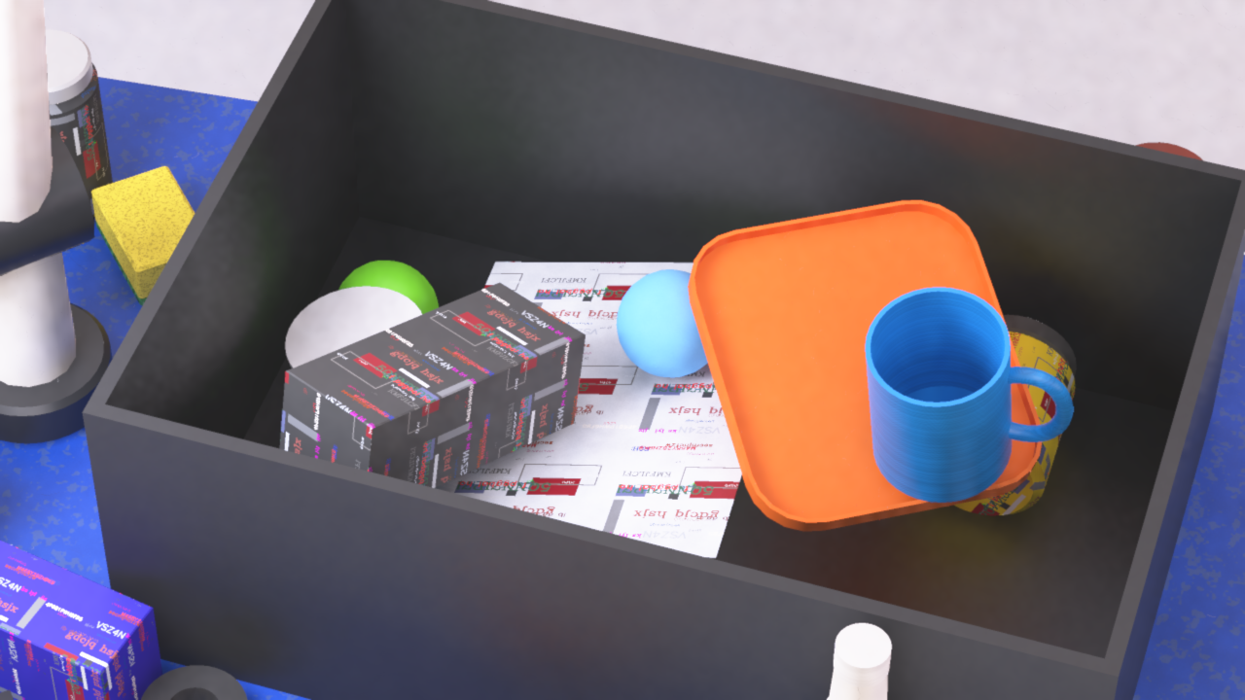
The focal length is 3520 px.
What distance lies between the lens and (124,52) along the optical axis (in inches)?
140.29

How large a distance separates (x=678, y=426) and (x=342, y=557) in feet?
0.79

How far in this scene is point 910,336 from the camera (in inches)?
81.56

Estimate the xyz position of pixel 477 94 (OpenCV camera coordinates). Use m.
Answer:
(-0.094, -0.166, 2.286)

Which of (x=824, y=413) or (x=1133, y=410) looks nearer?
(x=824, y=413)

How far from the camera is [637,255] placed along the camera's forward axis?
2349mm

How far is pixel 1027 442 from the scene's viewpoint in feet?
6.96

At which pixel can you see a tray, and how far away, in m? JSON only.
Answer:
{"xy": [809, 352], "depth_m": 2.133}

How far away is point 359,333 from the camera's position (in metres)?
2.24

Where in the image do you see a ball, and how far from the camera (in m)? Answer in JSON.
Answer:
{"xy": [660, 326], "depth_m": 2.139}

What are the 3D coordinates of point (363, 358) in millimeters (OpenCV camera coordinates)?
(-152, 5, 2072)

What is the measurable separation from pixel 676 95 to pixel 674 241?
133mm

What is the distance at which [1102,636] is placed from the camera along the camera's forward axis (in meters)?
2.17

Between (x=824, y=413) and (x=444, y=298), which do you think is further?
(x=444, y=298)

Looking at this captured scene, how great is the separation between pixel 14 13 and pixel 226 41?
1.60 m

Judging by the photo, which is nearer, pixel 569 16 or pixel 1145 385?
pixel 1145 385

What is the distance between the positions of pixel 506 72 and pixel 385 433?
0.34m

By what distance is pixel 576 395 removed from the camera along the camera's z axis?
2.15 m

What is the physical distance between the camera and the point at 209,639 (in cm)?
212.5
